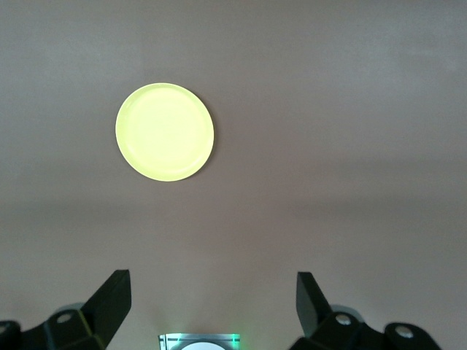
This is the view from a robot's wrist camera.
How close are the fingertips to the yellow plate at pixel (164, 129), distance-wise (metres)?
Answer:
0.429
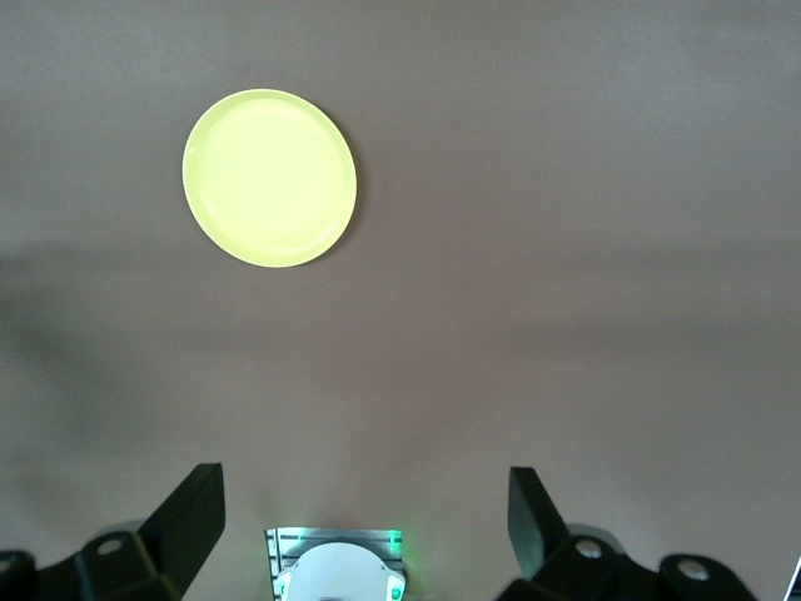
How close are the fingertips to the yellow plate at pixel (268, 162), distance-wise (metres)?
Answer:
0.437
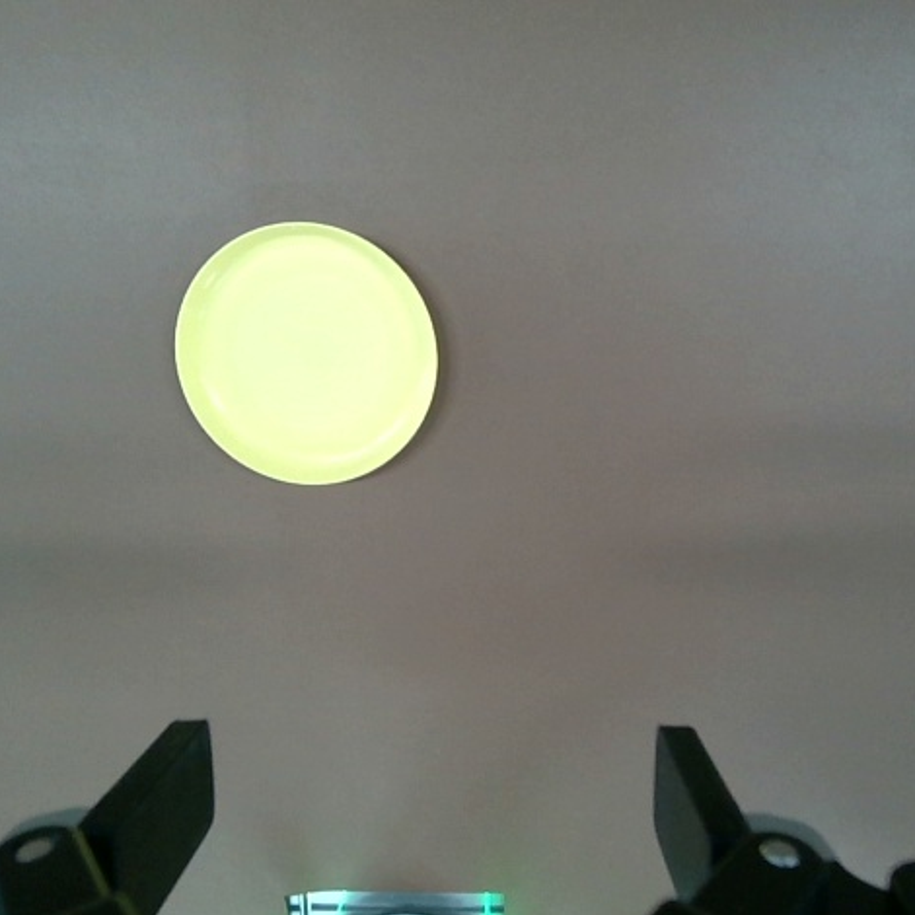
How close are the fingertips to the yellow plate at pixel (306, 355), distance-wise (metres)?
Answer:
0.428
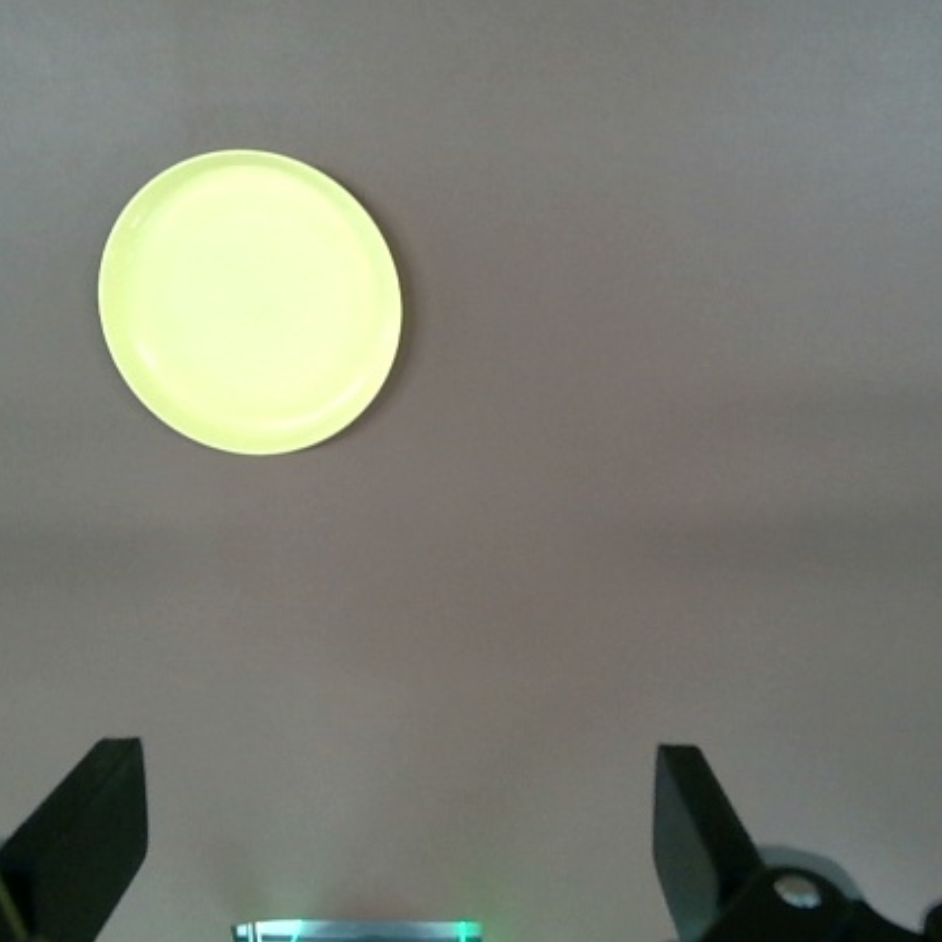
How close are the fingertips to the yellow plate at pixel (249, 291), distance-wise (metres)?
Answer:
0.429
